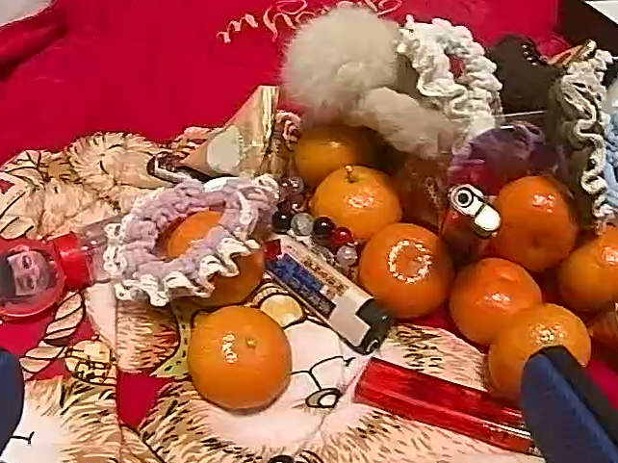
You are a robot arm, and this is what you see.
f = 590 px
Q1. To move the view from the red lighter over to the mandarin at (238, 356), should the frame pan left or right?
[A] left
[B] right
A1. A

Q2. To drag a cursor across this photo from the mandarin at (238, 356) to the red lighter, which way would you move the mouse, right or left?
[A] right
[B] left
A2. A

